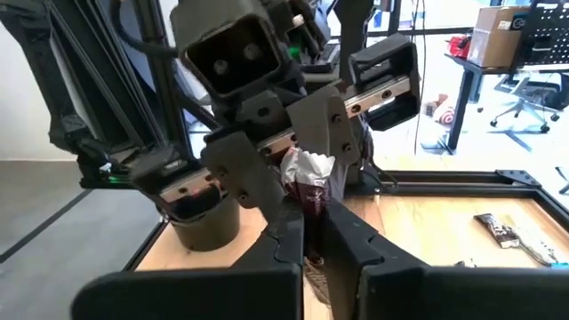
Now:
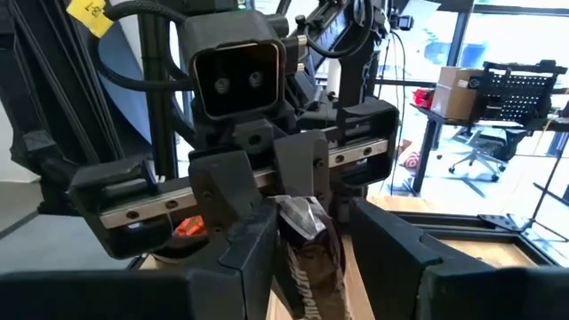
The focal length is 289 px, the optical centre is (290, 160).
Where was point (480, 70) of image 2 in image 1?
[526, 7]
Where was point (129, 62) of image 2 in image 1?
hidden
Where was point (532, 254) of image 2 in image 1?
[549, 209]
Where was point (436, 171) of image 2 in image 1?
[475, 125]
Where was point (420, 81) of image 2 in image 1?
[457, 27]
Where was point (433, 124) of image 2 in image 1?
[470, 75]
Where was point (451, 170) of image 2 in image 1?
[493, 123]
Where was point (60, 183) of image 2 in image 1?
[96, 160]
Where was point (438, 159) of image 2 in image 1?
[479, 112]
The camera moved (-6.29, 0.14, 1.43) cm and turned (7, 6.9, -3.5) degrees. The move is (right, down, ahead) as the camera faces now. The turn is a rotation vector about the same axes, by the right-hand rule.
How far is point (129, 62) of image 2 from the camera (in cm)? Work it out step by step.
Match in image 1: hidden, so can't triangulate
Estimated depth: about 282.6 cm
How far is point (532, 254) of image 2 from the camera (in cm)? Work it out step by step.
Match in image 1: (549, 209)
Lens distortion: small
Without the rotation = (549, 209) rotated by (-7, -6.9, 3.5) degrees = (494, 254)
Disparity in x = 494 - 532 = -38 px
Pixels from centre = 494 - 290 = 204 px
Depth = (focal length * move right - pixels from centre * move ahead) / disparity = (289 * (-6.29) - 204 * 1.43) / (-38) = (-1817.81 - 291.72) / (-38) = -2109.53 / (-38) = 55.5 cm
